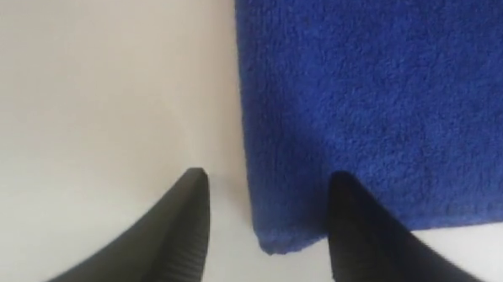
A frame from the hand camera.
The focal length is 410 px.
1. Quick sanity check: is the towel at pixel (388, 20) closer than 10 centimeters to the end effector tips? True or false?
True.
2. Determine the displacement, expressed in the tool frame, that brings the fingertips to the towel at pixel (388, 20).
Right by 3.7 centimeters, then up by 4.9 centimeters, then forward by 2.2 centimeters.
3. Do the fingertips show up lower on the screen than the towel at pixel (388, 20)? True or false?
True.
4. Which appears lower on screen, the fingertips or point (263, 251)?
Point (263, 251).
